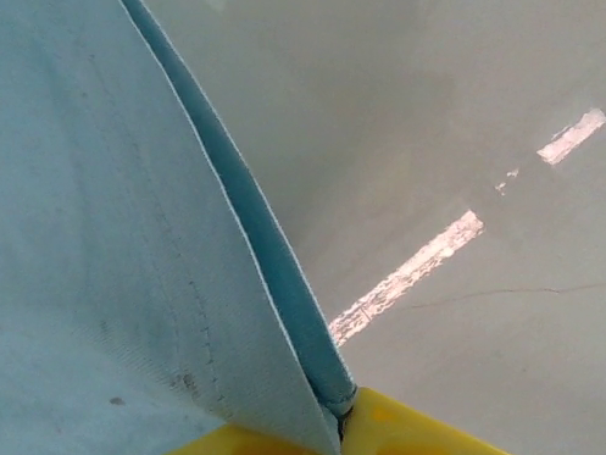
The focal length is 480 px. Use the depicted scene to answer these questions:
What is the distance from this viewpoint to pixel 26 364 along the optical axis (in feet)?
0.511

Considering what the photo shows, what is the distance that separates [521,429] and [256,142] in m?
0.131

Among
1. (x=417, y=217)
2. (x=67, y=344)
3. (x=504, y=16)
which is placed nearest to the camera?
(x=504, y=16)

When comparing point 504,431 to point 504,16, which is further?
point 504,431

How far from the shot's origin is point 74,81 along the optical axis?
0.117m

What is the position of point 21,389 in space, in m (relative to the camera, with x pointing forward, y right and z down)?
(0.161, -0.092, 0.053)

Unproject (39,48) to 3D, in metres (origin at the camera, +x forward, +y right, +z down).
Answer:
(0.115, -0.060, -0.041)

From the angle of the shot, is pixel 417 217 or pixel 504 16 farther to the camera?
pixel 417 217

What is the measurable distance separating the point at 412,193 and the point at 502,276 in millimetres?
37

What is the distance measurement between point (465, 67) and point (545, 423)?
0.405ft

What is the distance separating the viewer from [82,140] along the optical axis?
0.405 ft

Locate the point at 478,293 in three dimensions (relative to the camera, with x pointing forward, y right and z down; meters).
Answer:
(0.135, 0.051, 0.019)

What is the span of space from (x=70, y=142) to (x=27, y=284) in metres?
0.048

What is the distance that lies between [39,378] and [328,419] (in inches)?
4.83

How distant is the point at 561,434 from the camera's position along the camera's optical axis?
0.158 meters

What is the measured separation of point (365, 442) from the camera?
2.70 inches

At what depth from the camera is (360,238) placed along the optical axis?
130mm

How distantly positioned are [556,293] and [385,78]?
79 millimetres

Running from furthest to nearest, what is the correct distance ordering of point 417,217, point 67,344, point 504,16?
1. point 67,344
2. point 417,217
3. point 504,16

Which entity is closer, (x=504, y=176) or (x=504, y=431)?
(x=504, y=176)

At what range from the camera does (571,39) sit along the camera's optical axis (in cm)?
10.4

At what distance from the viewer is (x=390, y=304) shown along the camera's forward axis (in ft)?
0.456

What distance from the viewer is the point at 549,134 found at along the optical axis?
114 mm
